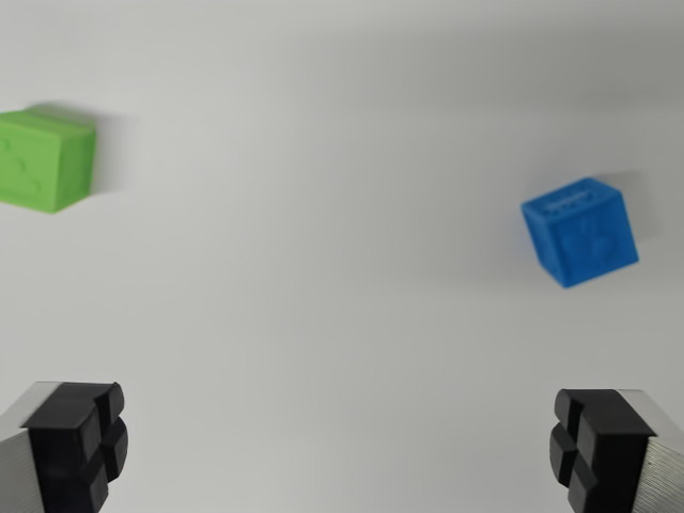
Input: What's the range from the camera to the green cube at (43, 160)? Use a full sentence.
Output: The z-distance from the camera to the green cube at (43, 160) is 35.6cm.
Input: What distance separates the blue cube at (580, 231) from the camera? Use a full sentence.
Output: From the look of it, the blue cube at (580, 231) is 37.9cm from the camera.
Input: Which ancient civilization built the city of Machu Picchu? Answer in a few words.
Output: The Inca
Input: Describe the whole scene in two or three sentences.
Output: Two soft-looking cubes, one green and one blue, sit far apart on a plain pale grey surface. The green one is at the left edge and partly cut off, while the blue one is on the right. Two dark gripper fingers show at the bottom corners, with open space between them.
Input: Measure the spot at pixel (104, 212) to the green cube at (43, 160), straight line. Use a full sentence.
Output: The segment joining the spot at pixel (104, 212) and the green cube at (43, 160) has a length of 7.0cm.
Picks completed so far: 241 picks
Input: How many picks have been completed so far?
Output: 241 picks have been completed so far.
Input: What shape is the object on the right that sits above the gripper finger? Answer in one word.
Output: Cube
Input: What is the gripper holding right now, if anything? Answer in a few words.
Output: Nothing, it's empty.
